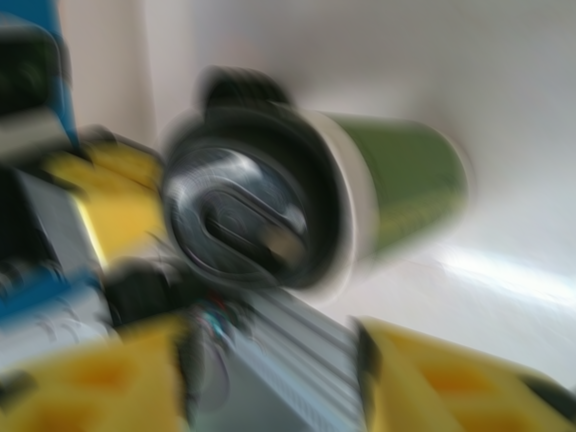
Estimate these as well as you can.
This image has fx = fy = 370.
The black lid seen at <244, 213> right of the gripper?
No

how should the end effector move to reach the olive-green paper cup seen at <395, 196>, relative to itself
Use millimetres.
right: 49; up: 6; forward: 70

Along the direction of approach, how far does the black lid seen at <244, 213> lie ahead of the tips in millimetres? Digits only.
59

